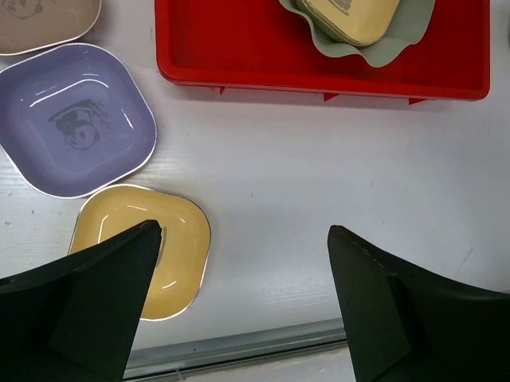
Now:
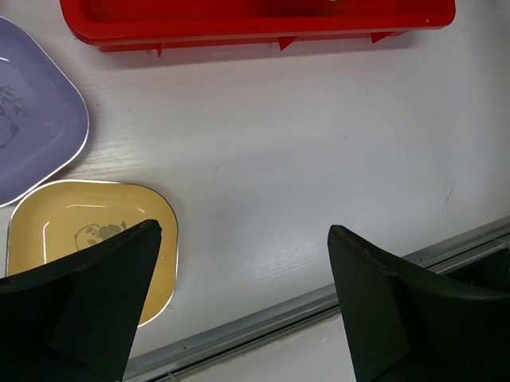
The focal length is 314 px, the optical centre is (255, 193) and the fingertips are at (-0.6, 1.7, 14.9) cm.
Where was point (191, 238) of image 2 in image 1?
[219, 251]
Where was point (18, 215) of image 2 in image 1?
[87, 207]
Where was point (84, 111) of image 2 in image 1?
[153, 130]
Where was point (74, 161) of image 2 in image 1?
[137, 170]
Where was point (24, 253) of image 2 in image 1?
[83, 239]
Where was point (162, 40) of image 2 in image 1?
[225, 85]
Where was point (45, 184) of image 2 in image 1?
[112, 185]
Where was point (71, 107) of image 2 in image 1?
[143, 126]
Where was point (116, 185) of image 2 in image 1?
[166, 194]
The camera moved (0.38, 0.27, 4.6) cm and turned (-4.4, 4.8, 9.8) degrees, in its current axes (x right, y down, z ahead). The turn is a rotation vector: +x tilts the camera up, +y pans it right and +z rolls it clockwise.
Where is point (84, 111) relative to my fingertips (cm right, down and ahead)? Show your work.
Same point in image 1: (153, 130)
Lens distortion: small, but the parallax is too slight for a reliable depth
Estimated depth ~ 28.1 cm
Right of the camera ~ -15.5 cm
Down from the camera ~ -7.4 cm
From the fingertips = (right, down, depth) - fingertips = (-15.5, -7.4, 28.1) - (-0.6, 1.7, 14.9) = (-14.9, -9.1, 13.2) cm
If I closed now, would that point be between the fingertips? no
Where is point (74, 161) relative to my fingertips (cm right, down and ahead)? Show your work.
Same point in image 1: (137, 170)
Lens distortion: small
Without the rotation = (137, 170) rotated by (4.4, -4.8, -9.8) degrees = (101, 168)
Shift in x = 101 - 74 = 27 px
Pixels from centre = 101 - 255 = -154 px
Depth = (focal length * move right - pixels from centre * move ahead) / shift = (314 * 0.38 - (-154) * 4.6) / 27 = (119.32 - (-708.4)) / 27 = 827.72 / 27 = 30.7 cm
Right of the camera ~ -17.9 cm
Down from the camera ~ -3.2 cm
From the fingertips = (right, down, depth) - fingertips = (-17.9, -3.2, 30.7) - (-0.6, 1.7, 14.9) = (-17.3, -4.9, 15.8) cm
If I closed now, would that point be between the fingertips? no
